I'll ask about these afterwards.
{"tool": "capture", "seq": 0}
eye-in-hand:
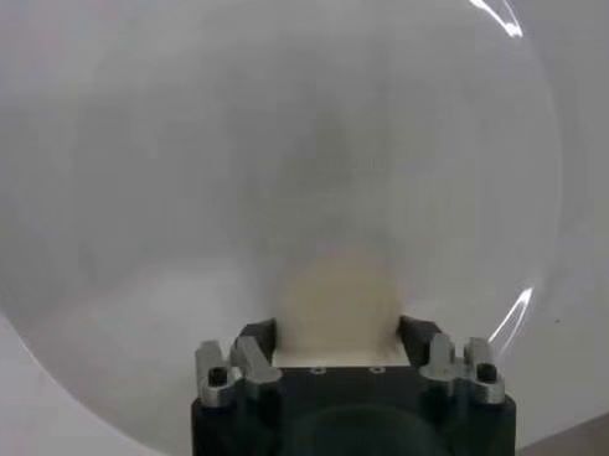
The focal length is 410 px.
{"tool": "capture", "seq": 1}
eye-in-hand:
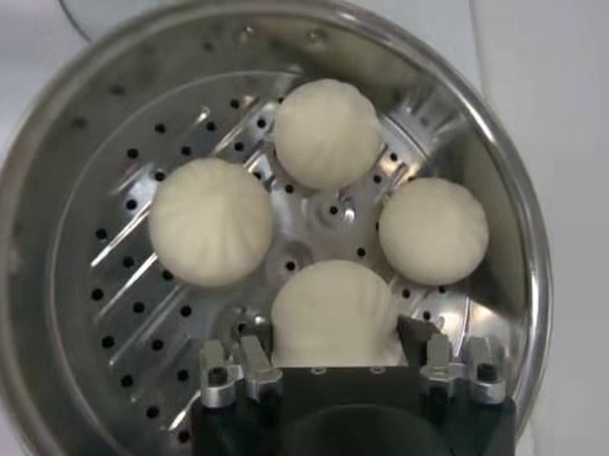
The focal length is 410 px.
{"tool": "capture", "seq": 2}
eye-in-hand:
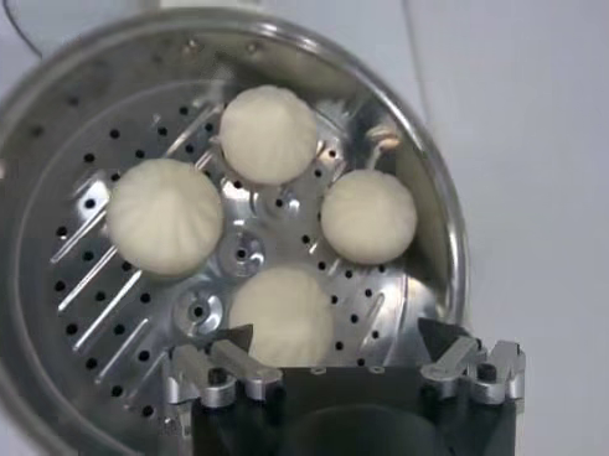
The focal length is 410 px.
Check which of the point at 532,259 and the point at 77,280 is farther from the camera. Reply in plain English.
The point at 532,259.
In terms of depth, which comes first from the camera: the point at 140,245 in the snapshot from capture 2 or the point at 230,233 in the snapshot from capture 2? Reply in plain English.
The point at 140,245 in the snapshot from capture 2 is closer to the camera.
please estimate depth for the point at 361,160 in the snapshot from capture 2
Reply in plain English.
About 346 millimetres.
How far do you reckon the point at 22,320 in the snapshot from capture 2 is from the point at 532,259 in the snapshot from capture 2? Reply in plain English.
Just about 477 millimetres.
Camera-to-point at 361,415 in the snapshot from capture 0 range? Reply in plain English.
I'd say 135 millimetres.
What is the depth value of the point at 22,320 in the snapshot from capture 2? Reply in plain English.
240 millimetres or so.
